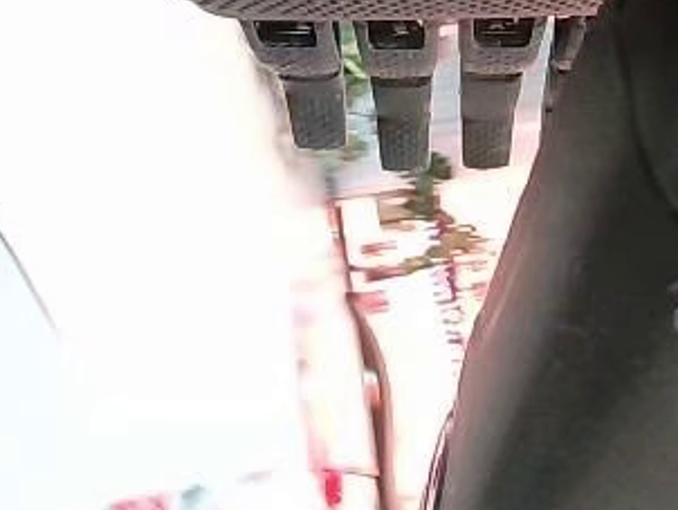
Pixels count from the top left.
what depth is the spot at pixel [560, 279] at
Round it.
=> ~6 cm
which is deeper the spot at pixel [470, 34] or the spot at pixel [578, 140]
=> the spot at pixel [470, 34]
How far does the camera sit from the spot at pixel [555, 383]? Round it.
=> ~7 cm
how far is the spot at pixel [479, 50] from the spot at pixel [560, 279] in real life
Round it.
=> ~7 cm
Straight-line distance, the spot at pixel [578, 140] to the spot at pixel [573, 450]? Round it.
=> ~3 cm
